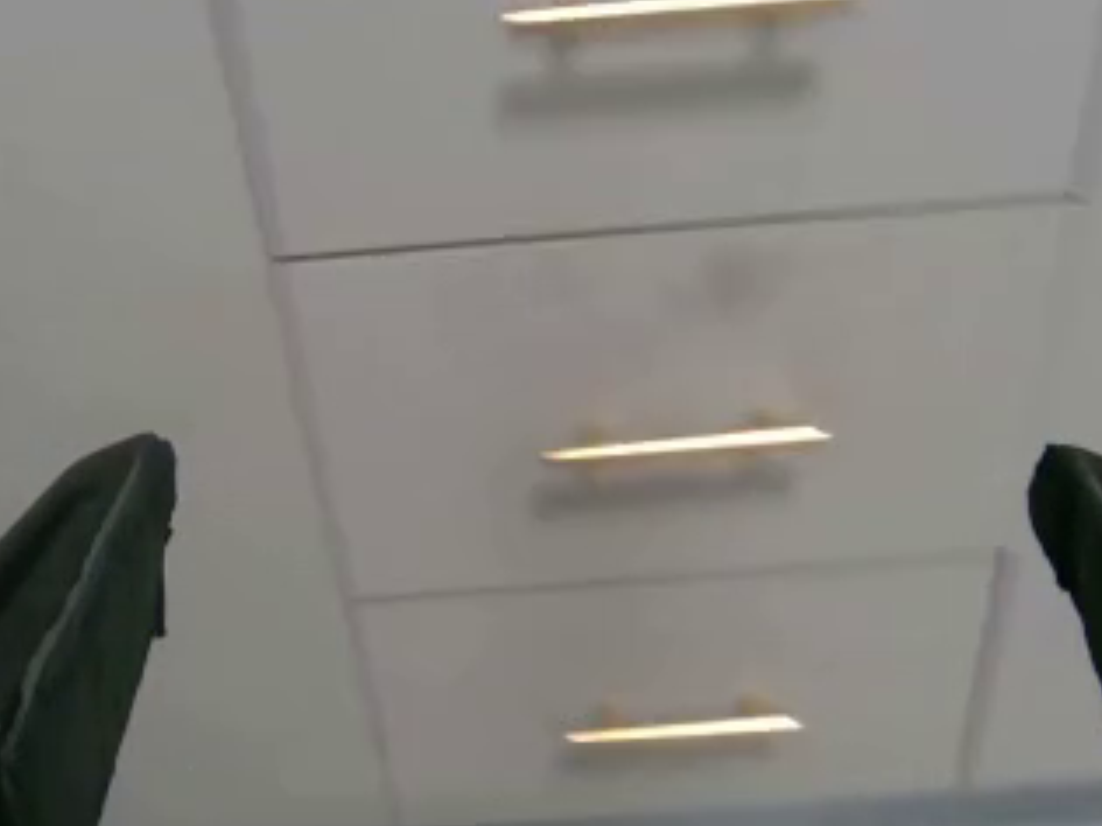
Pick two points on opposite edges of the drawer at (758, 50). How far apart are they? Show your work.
Physical size ≈ 41.7 cm
Opposite edges: (245, 66), (1094, 40)
Apparent size = √((1094 - 245)² + (66 - 40)²) = 849 px
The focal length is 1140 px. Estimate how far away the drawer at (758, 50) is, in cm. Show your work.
Distance = focal length × physical size / apparent size = 1140 × 41.7 / 849 = 56.0 cm
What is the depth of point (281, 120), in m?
0.557
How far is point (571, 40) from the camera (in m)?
0.543
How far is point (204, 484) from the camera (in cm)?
67.3
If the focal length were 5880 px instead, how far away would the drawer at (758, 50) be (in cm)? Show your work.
Distance = focal length × physical size / apparent size = 5880 × 41.7 / 849 = 288.8 cm
